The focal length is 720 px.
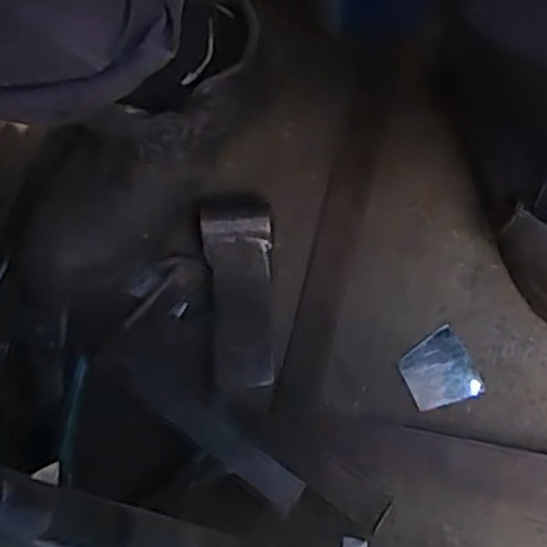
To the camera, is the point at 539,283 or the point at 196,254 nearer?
the point at 539,283

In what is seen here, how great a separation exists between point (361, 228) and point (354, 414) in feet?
0.550

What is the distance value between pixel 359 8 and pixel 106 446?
1.442ft

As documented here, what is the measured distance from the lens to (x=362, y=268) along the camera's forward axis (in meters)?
0.642

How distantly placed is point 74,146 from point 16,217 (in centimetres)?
8.6

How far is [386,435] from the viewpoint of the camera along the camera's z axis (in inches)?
23.51

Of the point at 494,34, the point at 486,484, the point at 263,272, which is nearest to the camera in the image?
the point at 494,34

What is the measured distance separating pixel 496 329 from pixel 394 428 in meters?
0.126

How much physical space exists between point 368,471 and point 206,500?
0.130 metres

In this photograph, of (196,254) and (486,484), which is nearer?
(486,484)

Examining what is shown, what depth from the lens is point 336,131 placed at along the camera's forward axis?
0.682 meters

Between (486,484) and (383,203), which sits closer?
(486,484)

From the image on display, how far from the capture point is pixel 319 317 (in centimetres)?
63.4

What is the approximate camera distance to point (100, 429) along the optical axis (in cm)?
61.7

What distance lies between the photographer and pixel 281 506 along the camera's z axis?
0.567m

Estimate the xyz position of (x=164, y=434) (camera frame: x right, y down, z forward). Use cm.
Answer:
(-8.6, 13.2, 61.3)

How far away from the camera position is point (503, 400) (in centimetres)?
59.6

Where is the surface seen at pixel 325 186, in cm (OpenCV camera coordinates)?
(5.0, -8.2, 67.3)

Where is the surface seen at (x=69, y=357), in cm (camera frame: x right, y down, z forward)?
(-16.8, 7.1, 64.0)

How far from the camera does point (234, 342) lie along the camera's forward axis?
628mm

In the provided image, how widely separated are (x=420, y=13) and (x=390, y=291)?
25.3cm

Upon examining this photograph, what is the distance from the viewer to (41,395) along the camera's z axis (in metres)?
0.630

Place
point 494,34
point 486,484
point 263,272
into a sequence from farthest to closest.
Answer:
point 263,272
point 486,484
point 494,34
